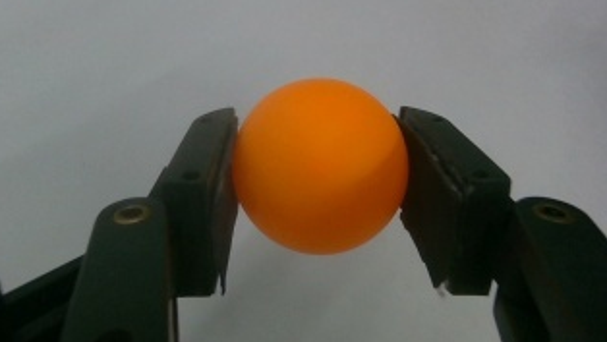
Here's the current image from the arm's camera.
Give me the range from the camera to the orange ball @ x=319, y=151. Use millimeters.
Roughly 71 mm from the viewpoint.
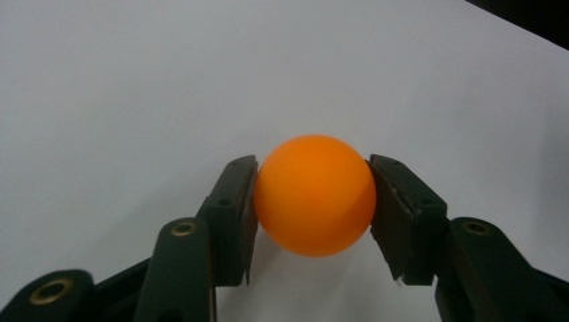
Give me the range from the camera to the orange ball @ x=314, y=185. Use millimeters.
Roughly 70 mm from the viewpoint.
